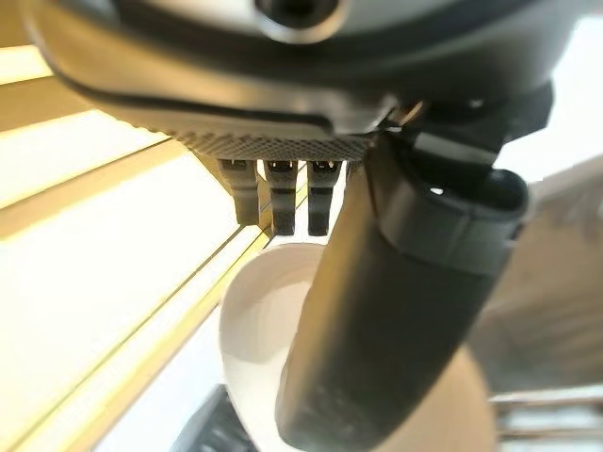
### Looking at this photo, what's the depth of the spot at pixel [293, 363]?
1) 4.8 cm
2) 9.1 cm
2

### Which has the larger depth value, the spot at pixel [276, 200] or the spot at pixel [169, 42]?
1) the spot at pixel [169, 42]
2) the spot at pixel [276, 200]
2

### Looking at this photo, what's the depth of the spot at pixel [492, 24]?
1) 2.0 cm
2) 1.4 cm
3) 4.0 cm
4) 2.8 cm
3

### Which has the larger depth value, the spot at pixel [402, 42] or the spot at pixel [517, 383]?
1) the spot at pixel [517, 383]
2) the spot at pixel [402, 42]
1

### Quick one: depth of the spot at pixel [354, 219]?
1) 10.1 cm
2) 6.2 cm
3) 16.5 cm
2

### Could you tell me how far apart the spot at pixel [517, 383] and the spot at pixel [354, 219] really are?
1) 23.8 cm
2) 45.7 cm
1

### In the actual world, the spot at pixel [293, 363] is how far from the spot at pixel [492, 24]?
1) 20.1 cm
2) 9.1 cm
2

